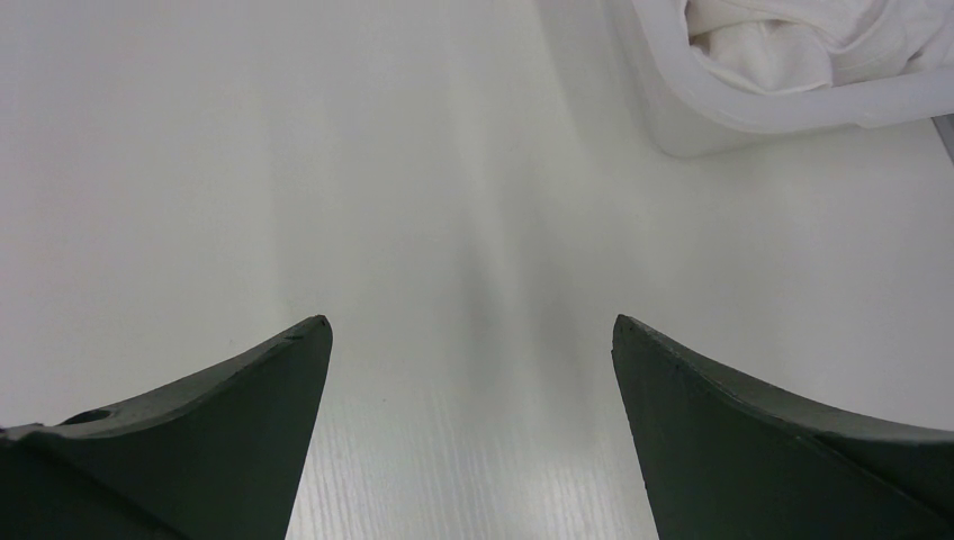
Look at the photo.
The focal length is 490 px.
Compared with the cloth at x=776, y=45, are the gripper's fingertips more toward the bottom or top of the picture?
bottom
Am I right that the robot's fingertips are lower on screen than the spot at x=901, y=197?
yes
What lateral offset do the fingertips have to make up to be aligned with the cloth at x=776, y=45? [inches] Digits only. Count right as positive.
4.7
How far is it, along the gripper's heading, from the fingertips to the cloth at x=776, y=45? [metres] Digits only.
0.105
